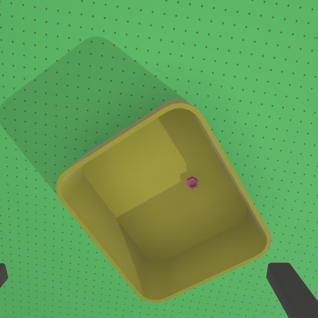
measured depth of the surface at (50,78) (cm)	20.2
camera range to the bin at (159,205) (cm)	23.0
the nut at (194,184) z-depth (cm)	22.0
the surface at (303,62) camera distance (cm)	19.1
